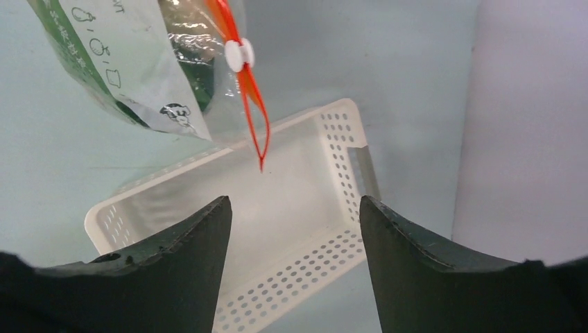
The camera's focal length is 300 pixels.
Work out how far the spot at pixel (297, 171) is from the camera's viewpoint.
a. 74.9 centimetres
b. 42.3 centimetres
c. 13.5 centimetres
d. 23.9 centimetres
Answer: b
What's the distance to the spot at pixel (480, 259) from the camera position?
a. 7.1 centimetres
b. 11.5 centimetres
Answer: a
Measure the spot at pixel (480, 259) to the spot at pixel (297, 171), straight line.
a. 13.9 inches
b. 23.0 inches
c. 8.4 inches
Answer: a
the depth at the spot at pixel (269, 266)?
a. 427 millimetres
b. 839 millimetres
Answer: a
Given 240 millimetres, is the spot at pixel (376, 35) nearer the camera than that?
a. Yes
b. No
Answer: b
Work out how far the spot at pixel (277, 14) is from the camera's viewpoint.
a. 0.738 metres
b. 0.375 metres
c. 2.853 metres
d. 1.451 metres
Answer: b
